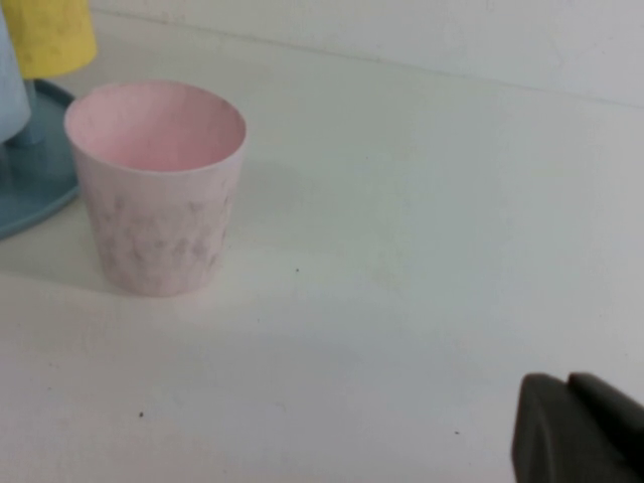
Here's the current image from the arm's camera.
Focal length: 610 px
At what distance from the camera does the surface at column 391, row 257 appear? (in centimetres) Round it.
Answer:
37 cm
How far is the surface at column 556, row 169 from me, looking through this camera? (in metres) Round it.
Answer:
0.48 m
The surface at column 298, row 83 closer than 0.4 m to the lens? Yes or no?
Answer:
No
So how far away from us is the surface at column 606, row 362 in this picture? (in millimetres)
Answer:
337 mm
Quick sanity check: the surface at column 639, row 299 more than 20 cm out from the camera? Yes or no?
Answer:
Yes
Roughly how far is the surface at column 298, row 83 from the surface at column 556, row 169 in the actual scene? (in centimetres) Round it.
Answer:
22 cm
